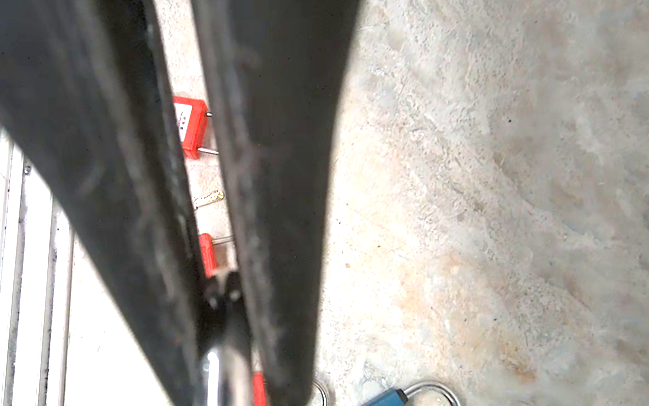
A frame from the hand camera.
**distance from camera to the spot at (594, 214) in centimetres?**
32.9 cm.

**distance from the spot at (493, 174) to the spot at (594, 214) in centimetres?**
6.4 cm.

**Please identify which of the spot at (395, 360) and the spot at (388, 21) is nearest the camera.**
The spot at (395, 360).

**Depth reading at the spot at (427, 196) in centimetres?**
32.3 cm.

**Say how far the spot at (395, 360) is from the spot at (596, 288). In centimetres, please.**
13.3 cm.

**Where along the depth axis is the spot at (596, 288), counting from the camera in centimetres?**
31.9 cm.

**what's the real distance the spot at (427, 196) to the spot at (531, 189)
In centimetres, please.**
6.5 cm.

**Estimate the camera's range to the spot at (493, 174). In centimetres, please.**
33.0 cm.

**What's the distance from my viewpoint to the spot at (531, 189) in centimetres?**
33.0 cm.

